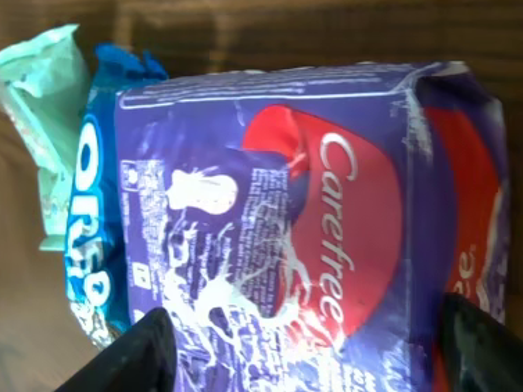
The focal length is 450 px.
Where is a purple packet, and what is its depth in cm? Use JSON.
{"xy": [315, 176], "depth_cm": 9.6}
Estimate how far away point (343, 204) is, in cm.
9.2
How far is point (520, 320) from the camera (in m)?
0.129
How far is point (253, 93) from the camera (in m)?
0.107
